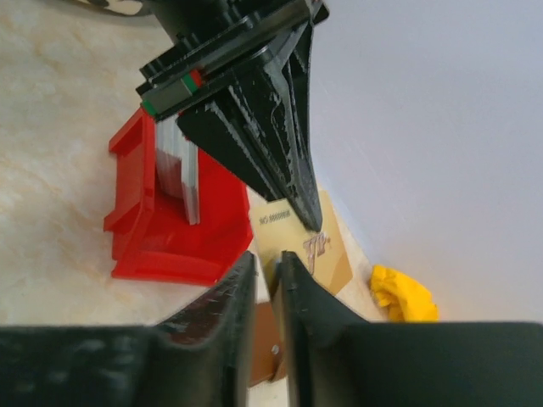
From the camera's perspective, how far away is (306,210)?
170 millimetres

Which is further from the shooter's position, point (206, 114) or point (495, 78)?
point (495, 78)

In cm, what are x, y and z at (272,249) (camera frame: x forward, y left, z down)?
(14.6, -0.1, 1.8)

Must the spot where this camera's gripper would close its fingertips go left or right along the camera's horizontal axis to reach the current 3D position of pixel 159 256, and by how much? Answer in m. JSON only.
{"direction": "left", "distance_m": 0.096}

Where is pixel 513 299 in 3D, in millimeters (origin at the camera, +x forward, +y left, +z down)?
(626, -425, 169)

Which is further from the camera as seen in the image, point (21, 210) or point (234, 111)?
point (21, 210)

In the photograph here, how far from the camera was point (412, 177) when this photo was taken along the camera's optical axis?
637 millimetres

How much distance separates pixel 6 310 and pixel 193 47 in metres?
0.240

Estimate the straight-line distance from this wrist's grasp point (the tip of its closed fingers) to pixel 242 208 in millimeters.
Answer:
234

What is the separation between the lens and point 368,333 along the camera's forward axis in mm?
33

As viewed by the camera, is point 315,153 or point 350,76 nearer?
point 350,76

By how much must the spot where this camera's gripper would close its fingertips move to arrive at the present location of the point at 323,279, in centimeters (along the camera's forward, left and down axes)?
(2.9, -2.6, 1.5)

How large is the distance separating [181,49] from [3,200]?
234 mm

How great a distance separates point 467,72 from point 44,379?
63.1 cm

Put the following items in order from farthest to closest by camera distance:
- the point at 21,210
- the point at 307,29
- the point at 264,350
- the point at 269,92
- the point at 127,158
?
the point at 264,350 > the point at 127,158 > the point at 21,210 > the point at 307,29 > the point at 269,92

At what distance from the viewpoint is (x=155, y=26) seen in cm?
52.9

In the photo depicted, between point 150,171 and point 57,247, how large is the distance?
99 millimetres

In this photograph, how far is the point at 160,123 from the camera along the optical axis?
0.353 m

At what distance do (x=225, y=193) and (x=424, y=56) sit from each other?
0.390 metres

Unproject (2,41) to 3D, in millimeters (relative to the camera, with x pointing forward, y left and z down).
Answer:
(349, 254, -154)

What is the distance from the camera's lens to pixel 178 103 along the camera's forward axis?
15.1 centimetres

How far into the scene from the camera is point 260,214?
146 mm

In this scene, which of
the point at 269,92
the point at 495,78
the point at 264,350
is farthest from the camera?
the point at 495,78

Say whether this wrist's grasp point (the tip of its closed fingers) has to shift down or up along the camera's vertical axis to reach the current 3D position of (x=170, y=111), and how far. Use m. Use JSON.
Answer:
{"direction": "up", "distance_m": 0.060}

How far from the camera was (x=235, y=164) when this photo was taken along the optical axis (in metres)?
0.162

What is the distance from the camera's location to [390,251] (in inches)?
27.96

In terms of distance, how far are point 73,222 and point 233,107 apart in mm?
243
